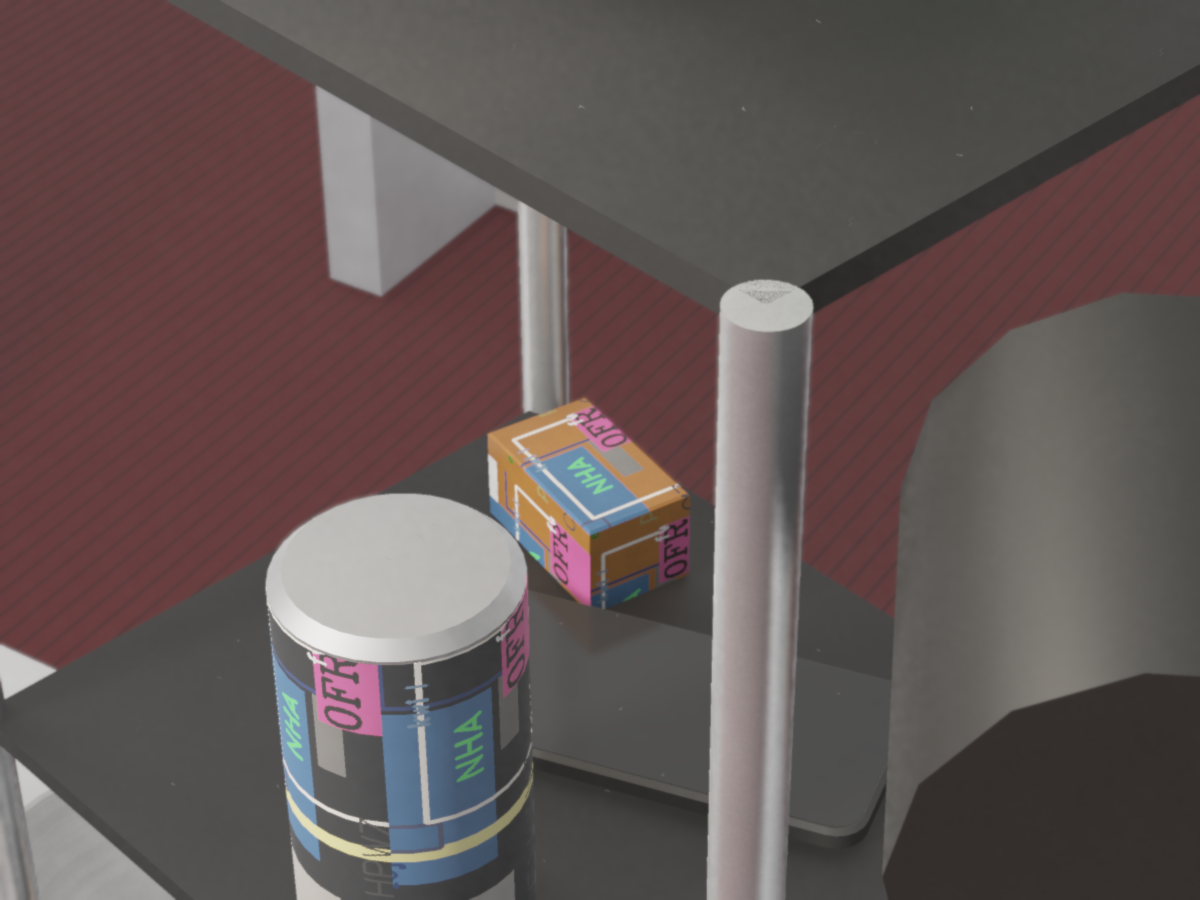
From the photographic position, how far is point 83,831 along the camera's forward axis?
122.0 centimetres

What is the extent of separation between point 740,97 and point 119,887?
75.5 centimetres

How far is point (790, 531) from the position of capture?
50.3cm

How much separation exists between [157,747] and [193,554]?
194.1 cm

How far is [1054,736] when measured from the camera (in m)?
0.41

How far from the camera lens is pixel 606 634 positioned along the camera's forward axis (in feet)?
2.83

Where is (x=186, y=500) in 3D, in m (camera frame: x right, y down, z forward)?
(-0.416, 0.051, 2.826)

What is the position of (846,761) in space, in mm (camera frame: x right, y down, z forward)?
(72, 90, 815)

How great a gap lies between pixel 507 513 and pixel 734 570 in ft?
1.33

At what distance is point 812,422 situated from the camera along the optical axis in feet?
9.60

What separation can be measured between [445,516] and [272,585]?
4.9 centimetres

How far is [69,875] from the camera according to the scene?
1208 mm

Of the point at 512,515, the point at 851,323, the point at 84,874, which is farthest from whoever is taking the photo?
the point at 851,323

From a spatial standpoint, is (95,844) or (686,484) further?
(686,484)

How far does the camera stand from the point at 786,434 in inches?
19.25

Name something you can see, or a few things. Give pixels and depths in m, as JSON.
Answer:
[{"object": "can", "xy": [405, 702], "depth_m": 0.693}]

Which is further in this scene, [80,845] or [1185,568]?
[80,845]

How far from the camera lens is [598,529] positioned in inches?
33.96
